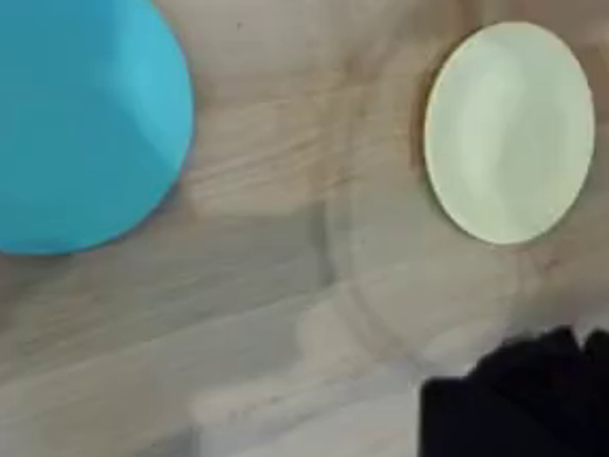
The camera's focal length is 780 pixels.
[request] is the surface at (526, 161) nearer to camera compared to the surface at (137, 52)
(Y/N)
[reply] N
[request] Check which of the surface at (45, 291) and the surface at (520, 229) is farther from the camera.
[reply] the surface at (520, 229)
[request] Is distance camera to the surface at (54, 353) smaller than 20 cm? (Y/N)
[reply] N
[request] Between the surface at (118, 451) and the surface at (137, 52), what's the distance, in cm?
[reply] 16.8 cm
[request] The surface at (248, 329) is how far from the camera, in cm?
[reply] 36.4 cm
[request] Compute the depth of the surface at (118, 451) in camera coordinates. Measure in cm.
[reply] 34.4 cm
[request] Any idea how far the surface at (248, 329) is from the surface at (526, 161), in cm?
[reply] 17.8 cm
